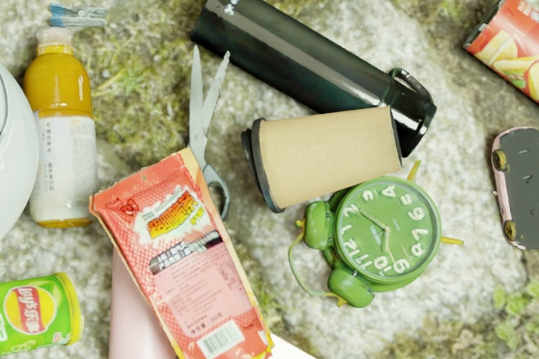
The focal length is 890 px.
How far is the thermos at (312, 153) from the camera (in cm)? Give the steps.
Edge pixels: (253, 171), (394, 122)
Actual size parallel to the image plane ≈ 14.0 cm
Apparent size = √((394 − 253)² + (171 − 122)²) = 149 px
Distance = focal length × actual size / apparent size = 890 × 14.0 / 149 = 83.6 cm
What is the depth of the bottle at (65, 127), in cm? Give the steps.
Edge pixels: (55, 27), (65, 227)
Actual size parallel to the image plane ≈ 19.3 cm
Apparent size = √((65 − 55)² + (227 − 27)²) = 200 px
Distance = focal length × actual size / apparent size = 890 × 19.3 / 200 = 85.9 cm
